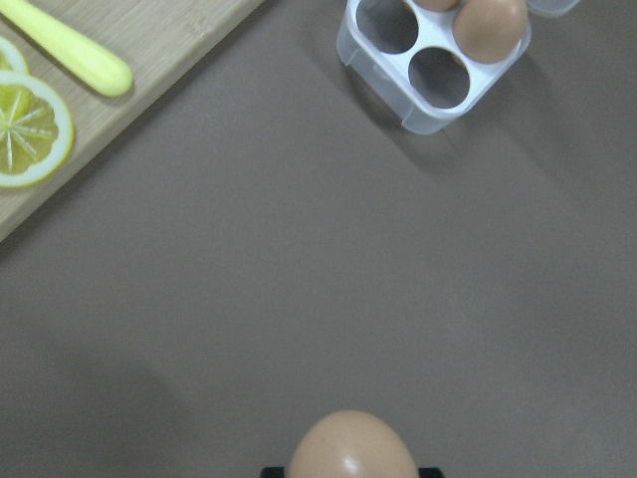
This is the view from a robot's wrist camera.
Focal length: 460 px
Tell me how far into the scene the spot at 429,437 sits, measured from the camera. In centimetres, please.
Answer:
29.4 centimetres
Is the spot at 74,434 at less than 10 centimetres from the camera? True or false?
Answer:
false
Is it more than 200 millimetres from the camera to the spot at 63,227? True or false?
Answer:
true
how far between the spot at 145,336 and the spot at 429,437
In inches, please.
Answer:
7.3 inches
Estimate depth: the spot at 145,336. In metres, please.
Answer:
0.268 metres
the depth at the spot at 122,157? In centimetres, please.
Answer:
28.0 centimetres
